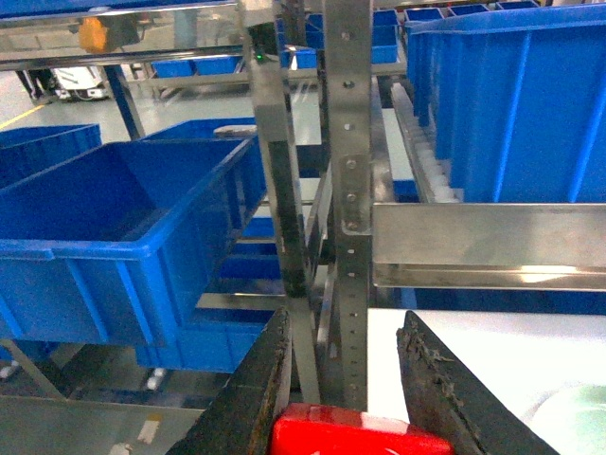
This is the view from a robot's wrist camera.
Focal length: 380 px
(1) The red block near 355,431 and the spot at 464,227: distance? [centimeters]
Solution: 32.5 cm
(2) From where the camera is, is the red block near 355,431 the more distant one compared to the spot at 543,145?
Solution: No
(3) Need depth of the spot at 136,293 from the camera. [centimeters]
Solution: 46.5 cm
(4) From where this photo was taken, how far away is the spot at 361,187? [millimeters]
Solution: 507 mm
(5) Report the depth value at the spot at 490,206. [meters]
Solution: 0.344 m
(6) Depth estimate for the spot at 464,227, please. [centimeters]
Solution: 35.9 cm
